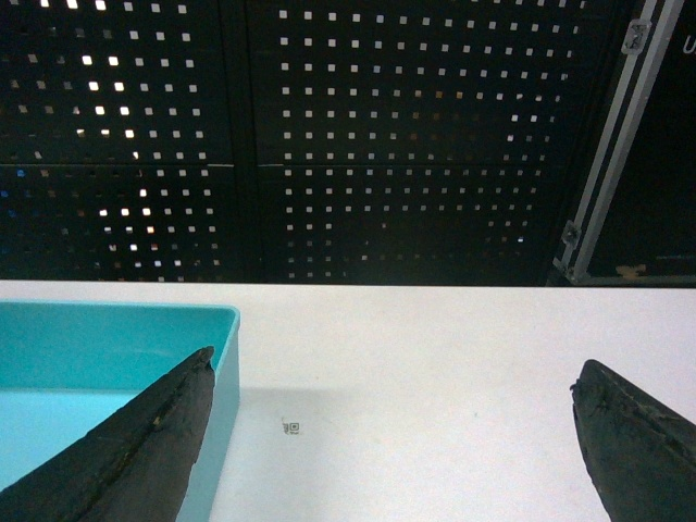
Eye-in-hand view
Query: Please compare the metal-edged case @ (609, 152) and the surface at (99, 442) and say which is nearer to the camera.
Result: The surface at (99, 442)
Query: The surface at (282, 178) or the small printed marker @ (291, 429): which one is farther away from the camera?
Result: The surface at (282, 178)
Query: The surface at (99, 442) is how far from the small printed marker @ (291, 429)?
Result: About 33.8 cm
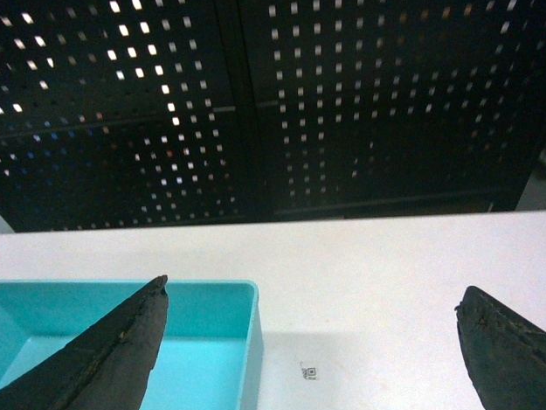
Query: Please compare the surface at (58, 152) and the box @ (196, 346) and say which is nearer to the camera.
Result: The box @ (196, 346)
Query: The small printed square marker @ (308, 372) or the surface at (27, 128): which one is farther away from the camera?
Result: The surface at (27, 128)
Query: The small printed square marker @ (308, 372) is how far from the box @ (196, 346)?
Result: About 13.2 cm
